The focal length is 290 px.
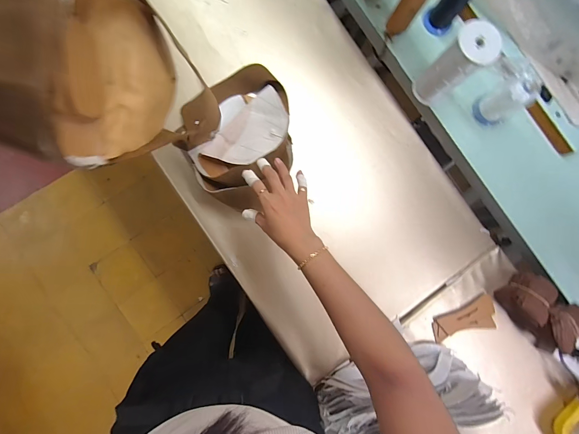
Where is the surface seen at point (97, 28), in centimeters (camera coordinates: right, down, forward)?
(-23.5, -23.1, 35.8)

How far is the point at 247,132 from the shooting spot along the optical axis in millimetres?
604

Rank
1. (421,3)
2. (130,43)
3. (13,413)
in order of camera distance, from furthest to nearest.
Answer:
(13,413) > (421,3) > (130,43)

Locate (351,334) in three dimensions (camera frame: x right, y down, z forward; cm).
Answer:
(8.1, 15.3, 38.1)

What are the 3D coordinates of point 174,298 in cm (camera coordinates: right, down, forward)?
(-50.0, 35.4, 127.4)

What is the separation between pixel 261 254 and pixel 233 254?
5.8cm

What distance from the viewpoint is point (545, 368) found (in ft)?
2.14

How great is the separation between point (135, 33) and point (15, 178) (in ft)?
4.42

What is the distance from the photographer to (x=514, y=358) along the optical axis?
2.119 ft

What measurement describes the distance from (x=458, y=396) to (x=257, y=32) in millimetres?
833

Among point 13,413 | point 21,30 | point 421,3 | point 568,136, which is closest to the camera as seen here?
point 21,30

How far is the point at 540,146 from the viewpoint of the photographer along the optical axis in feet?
2.21

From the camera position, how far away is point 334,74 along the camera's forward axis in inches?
26.48

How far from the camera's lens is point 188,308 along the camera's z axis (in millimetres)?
1265

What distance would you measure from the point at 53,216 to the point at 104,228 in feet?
0.67

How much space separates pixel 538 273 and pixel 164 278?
50.19 inches

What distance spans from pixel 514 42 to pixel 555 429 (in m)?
0.86

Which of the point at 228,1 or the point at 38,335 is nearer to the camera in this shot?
the point at 228,1

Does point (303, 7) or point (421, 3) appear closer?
point (421, 3)

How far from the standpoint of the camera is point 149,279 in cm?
128.0

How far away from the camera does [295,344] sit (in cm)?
61.1

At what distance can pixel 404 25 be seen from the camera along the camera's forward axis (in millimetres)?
635

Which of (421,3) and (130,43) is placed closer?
(130,43)
